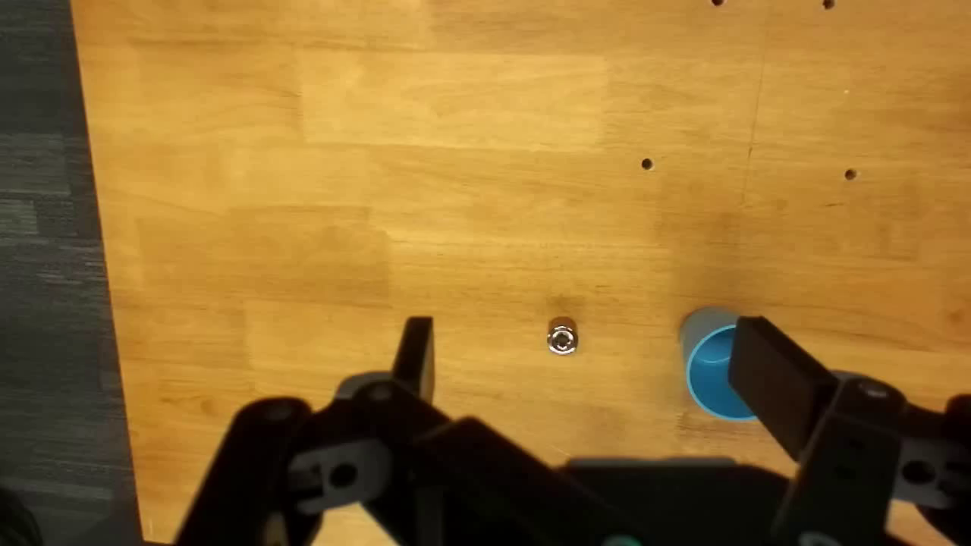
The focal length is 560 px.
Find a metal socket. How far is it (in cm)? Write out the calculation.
Position in the image: (561, 338)
Edge pixels: (562, 316), (562, 354)
Span in pixels = 354 - 316 = 38 px
True span ≈ 3.3 cm
Depth = focal length · true span / span in pixels = 560 · 3.3 / 38 = 48.6 cm
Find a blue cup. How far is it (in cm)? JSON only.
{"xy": [706, 336], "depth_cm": 40.9}
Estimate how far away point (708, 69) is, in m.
0.437
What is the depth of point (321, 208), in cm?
51.3
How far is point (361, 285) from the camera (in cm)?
52.4
